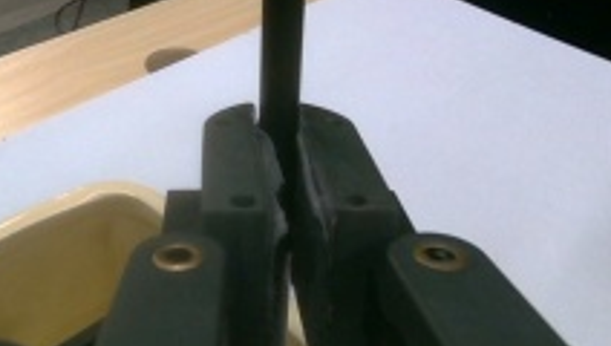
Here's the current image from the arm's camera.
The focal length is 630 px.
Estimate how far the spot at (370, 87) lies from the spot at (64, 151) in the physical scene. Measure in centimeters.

~20.3 centimeters.

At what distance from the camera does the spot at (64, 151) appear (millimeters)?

~314 millimeters.

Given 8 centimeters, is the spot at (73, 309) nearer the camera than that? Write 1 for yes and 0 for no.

0

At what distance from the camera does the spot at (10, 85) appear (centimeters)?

~38.0 centimeters.

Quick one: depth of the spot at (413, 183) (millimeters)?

~353 millimeters.

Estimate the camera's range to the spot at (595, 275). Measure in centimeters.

~32.8 centimeters.

